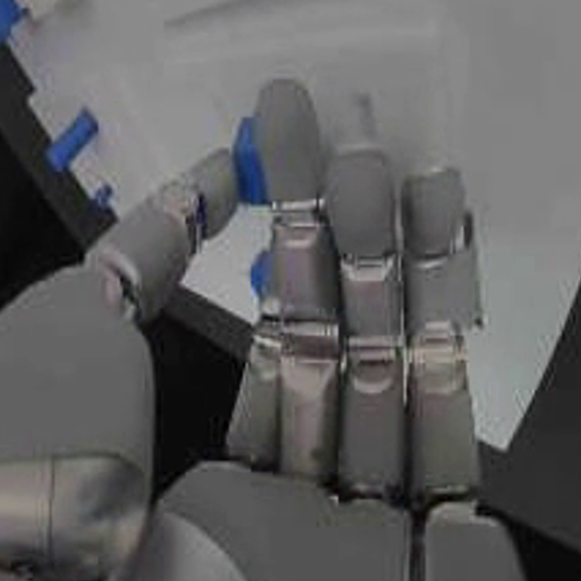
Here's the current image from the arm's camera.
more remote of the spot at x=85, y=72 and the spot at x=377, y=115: The spot at x=85, y=72.
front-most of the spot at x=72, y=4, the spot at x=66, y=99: The spot at x=72, y=4.
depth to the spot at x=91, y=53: 177 mm.
